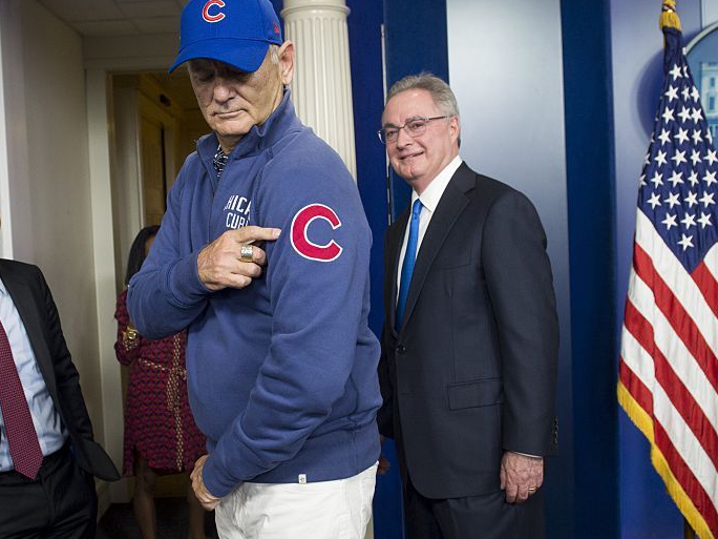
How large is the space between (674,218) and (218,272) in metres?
1.91

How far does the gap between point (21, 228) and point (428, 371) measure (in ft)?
7.66

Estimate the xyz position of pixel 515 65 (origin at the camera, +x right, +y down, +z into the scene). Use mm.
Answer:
(560, -725, 2908)

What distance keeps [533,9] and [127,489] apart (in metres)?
3.70

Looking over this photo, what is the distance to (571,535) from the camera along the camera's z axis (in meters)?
2.89

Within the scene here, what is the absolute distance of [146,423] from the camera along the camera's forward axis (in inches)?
148

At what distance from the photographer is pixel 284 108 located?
1.39 metres

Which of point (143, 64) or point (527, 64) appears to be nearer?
point (527, 64)

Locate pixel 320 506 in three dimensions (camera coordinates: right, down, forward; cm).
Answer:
(-6, 39, 134)

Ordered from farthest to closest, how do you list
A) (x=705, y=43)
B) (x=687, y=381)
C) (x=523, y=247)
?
1. (x=705, y=43)
2. (x=687, y=381)
3. (x=523, y=247)

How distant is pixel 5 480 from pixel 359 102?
2047mm

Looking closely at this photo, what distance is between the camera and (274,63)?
1.39 meters

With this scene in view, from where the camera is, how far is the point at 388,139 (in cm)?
241

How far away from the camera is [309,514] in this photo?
4.39 ft

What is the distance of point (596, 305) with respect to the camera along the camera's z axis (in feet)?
9.76

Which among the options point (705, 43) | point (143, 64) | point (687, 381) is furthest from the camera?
point (143, 64)

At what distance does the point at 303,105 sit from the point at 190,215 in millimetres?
1420

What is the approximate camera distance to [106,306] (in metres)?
5.02

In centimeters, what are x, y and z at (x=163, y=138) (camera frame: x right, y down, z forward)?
(-156, -105, 659)

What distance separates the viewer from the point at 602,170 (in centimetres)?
296

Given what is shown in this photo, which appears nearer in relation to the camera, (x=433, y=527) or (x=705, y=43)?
(x=433, y=527)

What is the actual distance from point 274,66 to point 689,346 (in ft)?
6.11

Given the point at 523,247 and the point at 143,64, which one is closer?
the point at 523,247
